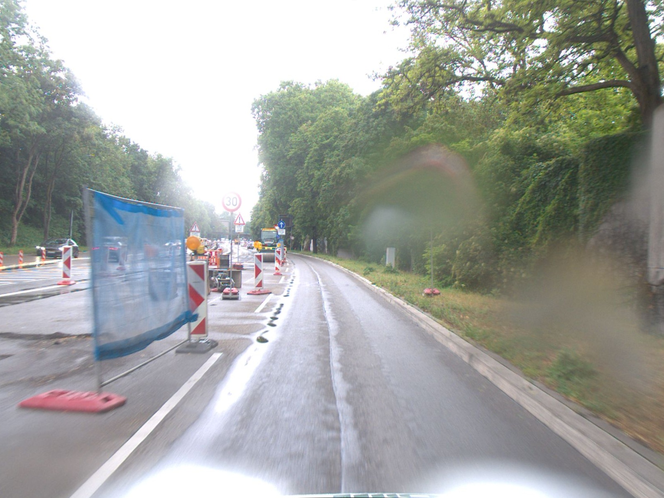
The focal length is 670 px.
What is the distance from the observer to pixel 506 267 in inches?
827

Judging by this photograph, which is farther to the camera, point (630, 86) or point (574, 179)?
point (574, 179)

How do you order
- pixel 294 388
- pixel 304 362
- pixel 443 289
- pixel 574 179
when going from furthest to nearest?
pixel 443 289 → pixel 574 179 → pixel 304 362 → pixel 294 388

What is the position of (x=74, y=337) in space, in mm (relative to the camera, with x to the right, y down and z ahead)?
(-4147, 1363, 10950)

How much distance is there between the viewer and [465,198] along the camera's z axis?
2470cm

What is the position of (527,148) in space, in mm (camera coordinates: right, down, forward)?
(6995, -3425, 23762)

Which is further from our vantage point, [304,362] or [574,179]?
[574,179]

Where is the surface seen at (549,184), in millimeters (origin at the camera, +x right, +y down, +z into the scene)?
(6938, -1957, 21186)

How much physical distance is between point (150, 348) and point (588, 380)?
4805mm

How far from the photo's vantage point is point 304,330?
486 inches

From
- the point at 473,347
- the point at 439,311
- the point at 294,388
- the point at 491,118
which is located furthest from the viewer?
the point at 491,118

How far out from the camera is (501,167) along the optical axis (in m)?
23.1

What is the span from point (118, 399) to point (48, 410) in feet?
2.17

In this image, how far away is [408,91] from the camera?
19184mm

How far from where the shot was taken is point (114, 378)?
268 inches

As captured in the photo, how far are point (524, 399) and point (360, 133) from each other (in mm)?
60588

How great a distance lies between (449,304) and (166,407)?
10277 mm

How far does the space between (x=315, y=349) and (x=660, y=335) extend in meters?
6.33

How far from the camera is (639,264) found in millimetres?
15525

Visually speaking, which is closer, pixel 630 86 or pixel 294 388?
pixel 294 388

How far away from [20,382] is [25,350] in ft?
7.50

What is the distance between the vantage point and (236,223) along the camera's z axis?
141ft

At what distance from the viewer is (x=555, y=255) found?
2039 centimetres
